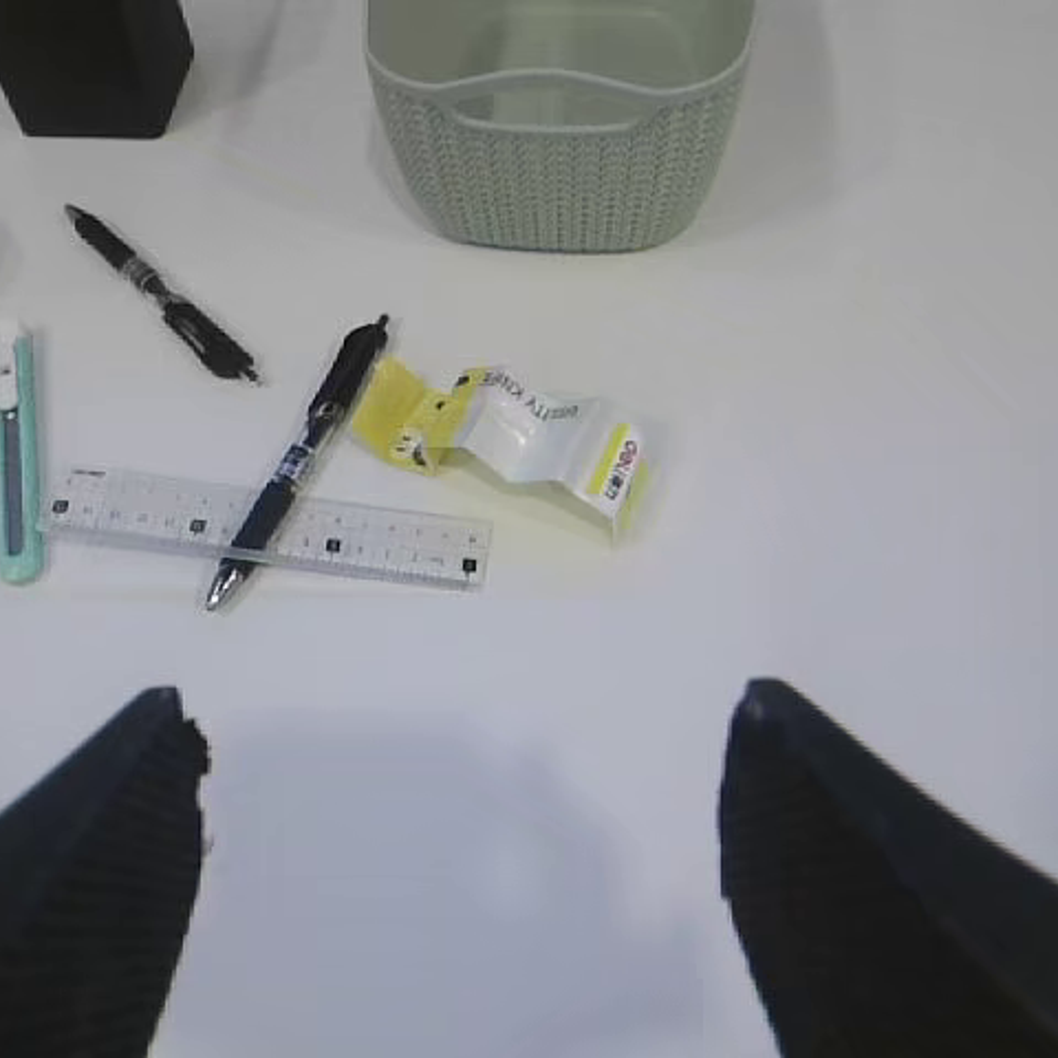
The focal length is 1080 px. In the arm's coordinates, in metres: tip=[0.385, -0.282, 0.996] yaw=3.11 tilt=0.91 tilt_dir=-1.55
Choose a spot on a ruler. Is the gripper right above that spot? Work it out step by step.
Ruler: pixel (117, 508)
Where the gripper would land: (497, 928)
Error right in the picture ≈ -0.133 m
Error up in the picture ≈ 0.146 m
Picture right, in the arm's axes = (cos(yaw), sin(yaw)) = (cos(3.11), sin(3.11)) = (-1.000, 0.032)
Picture up, in the arm's axes = (-sin(yaw), cos(yaw)) = (-0.032, -1.000)
Move = error right × picture right + error up × picture up = -0.133 × (-1.000, 0.032) + 0.146 × (-0.032, -1.000) = (0.128, -0.150) m
Target = tip + move = (0.385, -0.282) + (0.128, -0.150) = (0.513, -0.432) m
Distance to move = √(0.128² + (-0.150)²) = 0.197 m
Lined up (within 0.02 m)? 0.197 ≥ 0.02, so no
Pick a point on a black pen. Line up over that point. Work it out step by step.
Black pen: pixel (221, 353)
Where the gripper would land: (497, 928)
Error right in the picture ≈ -0.105 m
Error up in the picture ≈ 0.225 m
Picture right, in the arm's axes = (cos(yaw), sin(yaw)) = (cos(3.11), sin(3.11)) = (-1.000, 0.032)
Picture up, in the arm's axes = (-sin(yaw), cos(yaw)) = (-0.032, -1.000)
Move = error right × picture right + error up × picture up = -0.105 × (-1.000, 0.032) + 0.225 × (-0.032, -1.000) = (0.098, -0.228) m
Target = tip + move = (0.385, -0.282) + (0.098, -0.228) = (0.483, -0.510) m
Distance to move = √(0.098² + (-0.228)²) = 0.248 m
Already lined up (within 0.02 m)? 0.248 ≥ 0.02, so no
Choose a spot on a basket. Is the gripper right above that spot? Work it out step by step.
Basket: pixel (549, 122)
Where the gripper would land: (497, 928)
Error right in the picture ≈ 0.032 m
Error up in the picture ≈ 0.281 m
Picture right, in the arm's axes = (cos(yaw), sin(yaw)) = (cos(3.11), sin(3.11)) = (-1.000, 0.032)
Picture up, in the arm's axes = (-sin(yaw), cos(yaw)) = (-0.032, -1.000)
Move = error right × picture right + error up × picture up = 0.032 × (-1.000, 0.032) + 0.281 × (-0.032, -1.000) = (-0.041, -0.280) m
Target = tip + move = (0.385, -0.282) + (-0.041, -0.280) = (0.344, -0.562) m
Distance to move = √((-0.041)² + (-0.280)²) = 0.283 m
Lined up (within 0.02 m)? 0.283 ≥ 0.02, so no
